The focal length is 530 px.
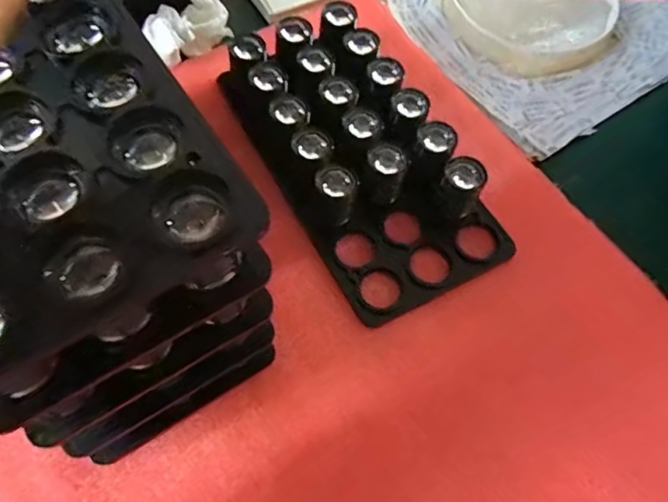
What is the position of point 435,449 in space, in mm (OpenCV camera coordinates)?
(48, 96, 257)

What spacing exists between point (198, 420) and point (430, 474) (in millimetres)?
114

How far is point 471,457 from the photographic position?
256 mm

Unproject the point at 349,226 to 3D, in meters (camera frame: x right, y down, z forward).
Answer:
(0.009, -0.014, 0.306)

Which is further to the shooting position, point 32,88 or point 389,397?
point 389,397

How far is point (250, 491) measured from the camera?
240mm

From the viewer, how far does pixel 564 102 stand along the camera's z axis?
37.6 cm

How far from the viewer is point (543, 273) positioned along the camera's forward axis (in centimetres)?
30.4

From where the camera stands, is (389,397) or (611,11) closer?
(389,397)

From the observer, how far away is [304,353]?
27.2 centimetres

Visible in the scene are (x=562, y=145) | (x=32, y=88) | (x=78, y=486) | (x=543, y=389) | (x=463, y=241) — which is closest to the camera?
(x=32, y=88)

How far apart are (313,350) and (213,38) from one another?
23.4 centimetres

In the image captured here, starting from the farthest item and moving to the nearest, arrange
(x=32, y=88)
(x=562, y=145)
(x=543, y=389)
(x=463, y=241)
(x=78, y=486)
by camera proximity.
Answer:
1. (x=562, y=145)
2. (x=463, y=241)
3. (x=543, y=389)
4. (x=78, y=486)
5. (x=32, y=88)

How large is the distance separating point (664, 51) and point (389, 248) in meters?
0.264

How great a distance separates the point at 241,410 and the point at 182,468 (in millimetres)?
38

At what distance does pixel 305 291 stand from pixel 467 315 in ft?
0.291

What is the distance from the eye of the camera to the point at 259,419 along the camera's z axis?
257mm

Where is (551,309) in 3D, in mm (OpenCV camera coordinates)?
(117, 32, 296)

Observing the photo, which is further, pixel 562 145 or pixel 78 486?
pixel 562 145

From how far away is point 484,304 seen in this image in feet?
0.974

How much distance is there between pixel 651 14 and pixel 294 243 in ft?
1.073

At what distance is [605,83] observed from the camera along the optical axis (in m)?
0.385

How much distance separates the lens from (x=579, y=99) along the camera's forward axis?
378 mm
